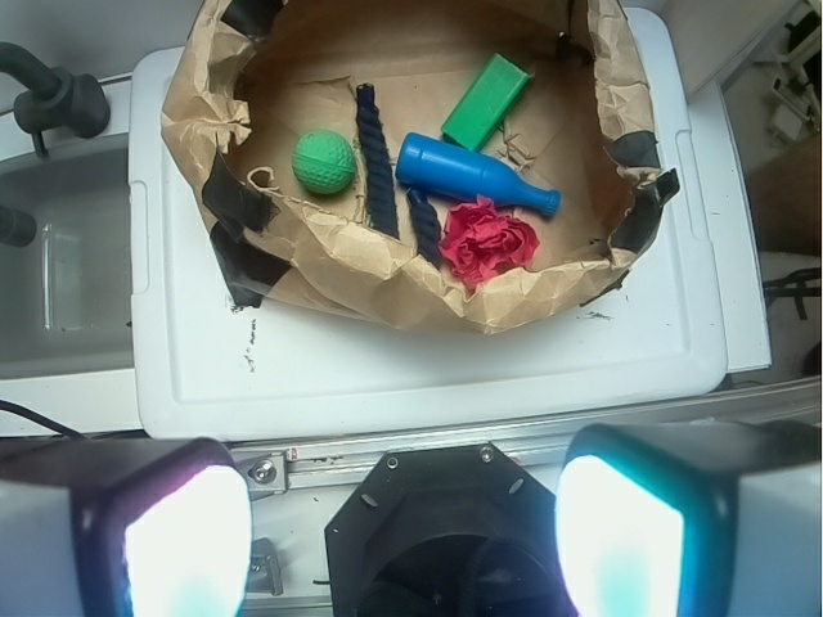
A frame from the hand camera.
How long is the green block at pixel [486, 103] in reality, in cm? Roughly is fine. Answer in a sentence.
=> Along its longest axis, the green block at pixel [486, 103] measures 6 centimetres.
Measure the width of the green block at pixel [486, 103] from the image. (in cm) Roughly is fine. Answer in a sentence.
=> The green block at pixel [486, 103] is approximately 3 centimetres in width.
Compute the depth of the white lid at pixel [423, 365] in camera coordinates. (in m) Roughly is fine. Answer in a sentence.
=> Measured from the camera, the white lid at pixel [423, 365] is 0.29 metres away.
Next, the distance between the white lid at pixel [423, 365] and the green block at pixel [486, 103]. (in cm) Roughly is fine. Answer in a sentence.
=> The segment joining the white lid at pixel [423, 365] and the green block at pixel [486, 103] has a length of 18 centimetres.
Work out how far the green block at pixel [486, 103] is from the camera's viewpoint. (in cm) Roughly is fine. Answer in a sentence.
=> From the viewpoint of this photo, the green block at pixel [486, 103] is 28 centimetres away.
